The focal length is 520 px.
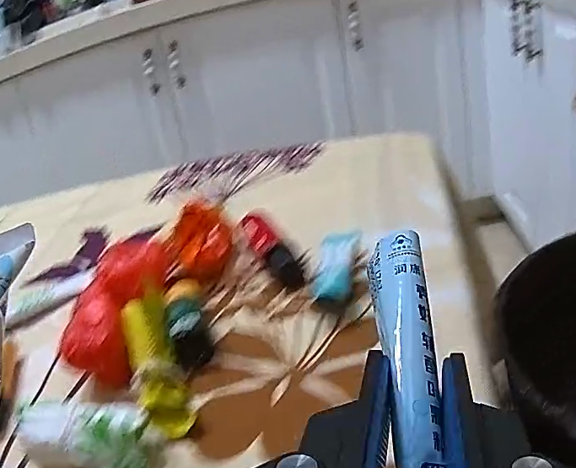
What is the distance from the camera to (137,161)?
4.459ft

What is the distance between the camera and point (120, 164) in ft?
4.475

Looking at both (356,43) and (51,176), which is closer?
(356,43)

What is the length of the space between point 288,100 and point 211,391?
110.5cm

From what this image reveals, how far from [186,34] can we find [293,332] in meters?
1.099

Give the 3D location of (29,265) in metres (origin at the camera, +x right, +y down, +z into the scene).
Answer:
(-0.238, 0.026, 0.431)

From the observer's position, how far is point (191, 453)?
0.710 feet

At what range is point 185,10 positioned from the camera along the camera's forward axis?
3.771 ft

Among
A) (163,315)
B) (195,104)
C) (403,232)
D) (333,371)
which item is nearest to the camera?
(403,232)

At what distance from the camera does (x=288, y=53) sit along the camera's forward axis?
47.80 inches

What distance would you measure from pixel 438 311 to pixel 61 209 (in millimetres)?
433

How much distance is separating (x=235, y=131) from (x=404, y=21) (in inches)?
19.71

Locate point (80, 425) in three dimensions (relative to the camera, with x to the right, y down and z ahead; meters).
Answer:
(-0.100, 0.085, 0.215)

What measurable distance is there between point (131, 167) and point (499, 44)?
0.983m

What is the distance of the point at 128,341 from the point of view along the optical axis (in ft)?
0.857

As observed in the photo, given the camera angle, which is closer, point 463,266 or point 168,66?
point 463,266

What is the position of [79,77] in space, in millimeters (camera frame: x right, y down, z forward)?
(-564, -397, 1247)

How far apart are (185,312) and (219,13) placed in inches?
41.89

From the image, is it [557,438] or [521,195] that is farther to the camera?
[521,195]

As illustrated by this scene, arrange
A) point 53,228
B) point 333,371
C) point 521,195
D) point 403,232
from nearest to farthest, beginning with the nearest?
point 403,232 → point 333,371 → point 53,228 → point 521,195

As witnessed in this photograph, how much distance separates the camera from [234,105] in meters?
1.283

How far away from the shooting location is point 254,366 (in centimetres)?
25.5

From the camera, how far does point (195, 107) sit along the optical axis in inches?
50.58
